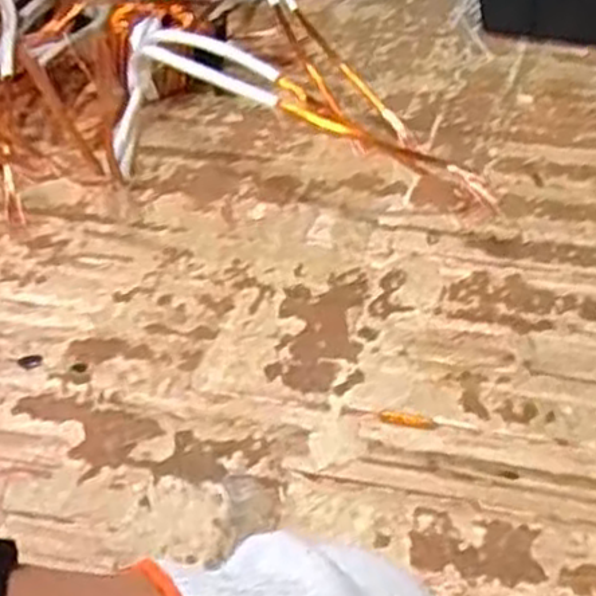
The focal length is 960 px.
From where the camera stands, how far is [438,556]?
466 mm

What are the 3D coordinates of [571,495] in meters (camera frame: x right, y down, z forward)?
(0.138, 0.100, 0.483)

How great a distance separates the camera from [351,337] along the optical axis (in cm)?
58.3

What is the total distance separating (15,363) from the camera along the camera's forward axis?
0.598m

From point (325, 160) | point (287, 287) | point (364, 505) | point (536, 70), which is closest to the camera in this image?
point (364, 505)

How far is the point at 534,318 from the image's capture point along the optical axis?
58.0cm

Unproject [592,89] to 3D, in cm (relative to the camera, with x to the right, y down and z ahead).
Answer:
(25.1, -17.7, 78.4)

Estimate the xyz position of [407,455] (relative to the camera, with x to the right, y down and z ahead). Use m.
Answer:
(0.059, 0.083, 0.514)

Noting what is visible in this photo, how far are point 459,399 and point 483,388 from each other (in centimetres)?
1.6

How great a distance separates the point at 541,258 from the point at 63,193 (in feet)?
1.150

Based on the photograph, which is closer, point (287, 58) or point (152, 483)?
point (152, 483)

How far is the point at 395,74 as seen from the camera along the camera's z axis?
836mm

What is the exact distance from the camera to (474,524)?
0.476 metres

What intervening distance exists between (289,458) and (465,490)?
9.5 centimetres

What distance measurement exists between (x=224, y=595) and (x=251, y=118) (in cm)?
52.5

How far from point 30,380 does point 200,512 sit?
148 mm

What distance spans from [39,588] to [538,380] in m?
0.319

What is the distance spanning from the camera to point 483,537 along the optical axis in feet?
1.541

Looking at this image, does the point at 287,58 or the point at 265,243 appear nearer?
the point at 265,243

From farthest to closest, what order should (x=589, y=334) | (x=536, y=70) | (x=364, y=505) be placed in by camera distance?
(x=536, y=70)
(x=589, y=334)
(x=364, y=505)

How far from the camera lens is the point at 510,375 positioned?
55.0cm

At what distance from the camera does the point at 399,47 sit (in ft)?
2.869
